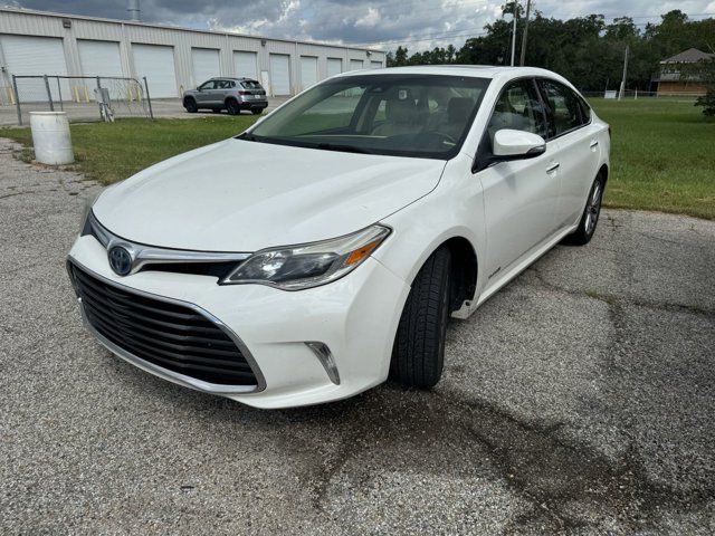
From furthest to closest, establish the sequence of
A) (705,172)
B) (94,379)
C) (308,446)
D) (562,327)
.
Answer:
(705,172), (562,327), (94,379), (308,446)

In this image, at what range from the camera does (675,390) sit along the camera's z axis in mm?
2779

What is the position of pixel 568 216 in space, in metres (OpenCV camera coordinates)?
(1.64, -0.41, 4.33)

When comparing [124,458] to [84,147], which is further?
[84,147]

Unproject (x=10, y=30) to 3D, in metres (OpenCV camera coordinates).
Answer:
(-18.92, -12.95, 30.25)

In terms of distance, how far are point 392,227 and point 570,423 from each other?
4.00 feet

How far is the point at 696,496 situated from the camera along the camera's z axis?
81.7 inches

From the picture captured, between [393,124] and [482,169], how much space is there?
71 centimetres

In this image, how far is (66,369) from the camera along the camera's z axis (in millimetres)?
2902

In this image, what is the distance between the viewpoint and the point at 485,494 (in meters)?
2.08

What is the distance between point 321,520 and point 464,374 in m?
1.23

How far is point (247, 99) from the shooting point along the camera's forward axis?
2475 cm

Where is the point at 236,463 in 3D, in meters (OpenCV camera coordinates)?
(-0.49, 0.79, 2.23)

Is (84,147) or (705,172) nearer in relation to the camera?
(705,172)

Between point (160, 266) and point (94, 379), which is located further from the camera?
point (94, 379)

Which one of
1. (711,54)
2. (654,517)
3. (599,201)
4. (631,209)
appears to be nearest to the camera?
(654,517)

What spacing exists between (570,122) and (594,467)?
3.04 meters

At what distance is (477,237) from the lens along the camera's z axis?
9.14ft

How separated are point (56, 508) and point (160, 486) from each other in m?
0.35

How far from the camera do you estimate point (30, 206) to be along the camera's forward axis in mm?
6363

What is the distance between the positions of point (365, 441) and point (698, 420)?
1535 millimetres

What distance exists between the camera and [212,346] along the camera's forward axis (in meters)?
2.11

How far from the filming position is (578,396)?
271 cm
